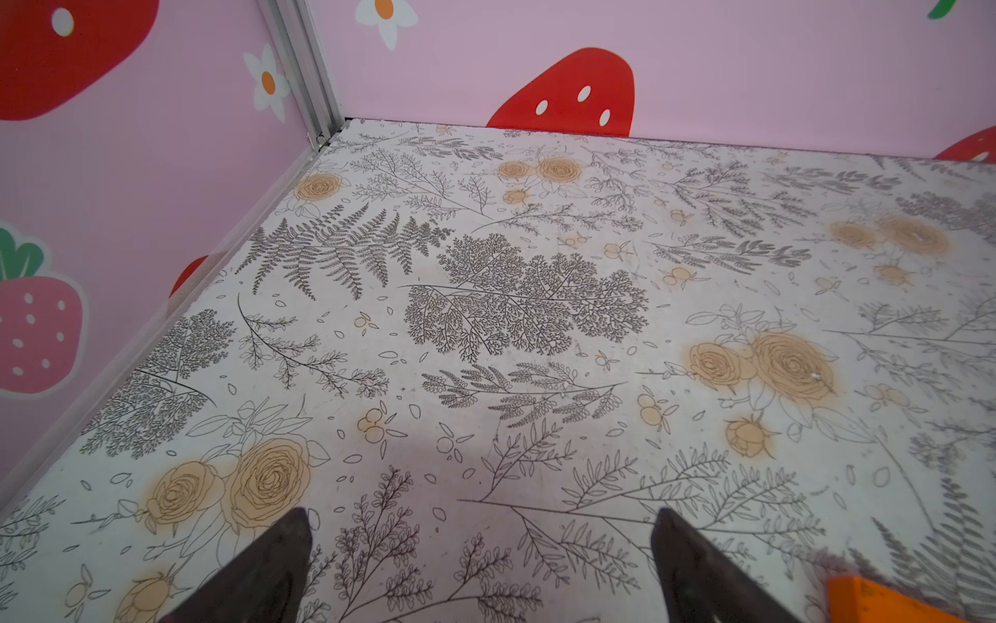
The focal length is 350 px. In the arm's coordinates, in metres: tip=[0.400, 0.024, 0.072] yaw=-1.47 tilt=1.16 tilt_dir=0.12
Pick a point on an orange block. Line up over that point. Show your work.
Orange block: pixel (862, 602)
Going straight down, the gripper lands at: (492, 558)
Gap right in the picture ≈ 0.130 m
Gap up in the picture ≈ -0.015 m
Picture right, in the arm's axes = (cos(yaw), sin(yaw)) = (cos(-1.47), sin(-1.47)) = (0.101, -0.995)
Picture up, in the arm's axes = (-sin(yaw), cos(yaw)) = (0.995, 0.101)
Move = gap right × picture right + gap up × picture up = 0.130 × (0.101, -0.995) + (-0.015) × (0.995, 0.101) = (-0.002, -0.131) m
New position = tip + move = (0.400, 0.024) + (-0.002, -0.131) = (0.398, -0.107) m
Length of the move = √((-0.002)² + (-0.131)²) = 0.131 m
Lined up already (within 0.02 m)? 0.131 ≥ 0.02, so no
